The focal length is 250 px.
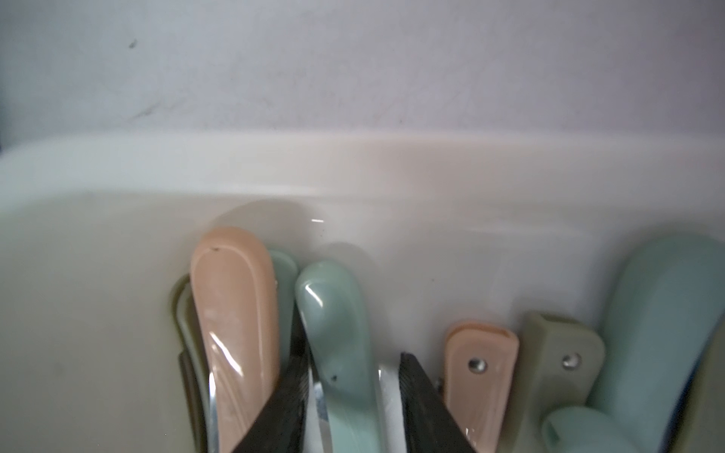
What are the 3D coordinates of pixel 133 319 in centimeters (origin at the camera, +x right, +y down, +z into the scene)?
(-9.4, 3.7, 10.8)

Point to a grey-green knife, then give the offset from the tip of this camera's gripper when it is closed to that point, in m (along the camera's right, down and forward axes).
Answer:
(333,314), offset (-0.007, -0.023, -0.010)

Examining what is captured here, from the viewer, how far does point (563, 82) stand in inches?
2.96

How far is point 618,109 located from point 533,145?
24 millimetres

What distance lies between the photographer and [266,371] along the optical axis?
3.20 inches

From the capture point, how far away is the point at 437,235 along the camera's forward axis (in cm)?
8.5

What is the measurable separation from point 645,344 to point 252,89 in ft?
0.464

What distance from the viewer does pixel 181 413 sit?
112 mm

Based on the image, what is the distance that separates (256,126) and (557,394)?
5.00 inches

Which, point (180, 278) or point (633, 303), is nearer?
point (633, 303)

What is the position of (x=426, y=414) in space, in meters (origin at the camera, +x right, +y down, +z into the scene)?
(0.019, 0.046, 0.066)

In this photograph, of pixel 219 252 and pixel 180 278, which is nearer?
pixel 219 252

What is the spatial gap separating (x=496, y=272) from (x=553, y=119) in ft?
0.155

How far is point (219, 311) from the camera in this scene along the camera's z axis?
81mm

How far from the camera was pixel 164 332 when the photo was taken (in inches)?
4.22

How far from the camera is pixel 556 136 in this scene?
0.255 ft

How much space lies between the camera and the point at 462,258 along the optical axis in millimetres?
86
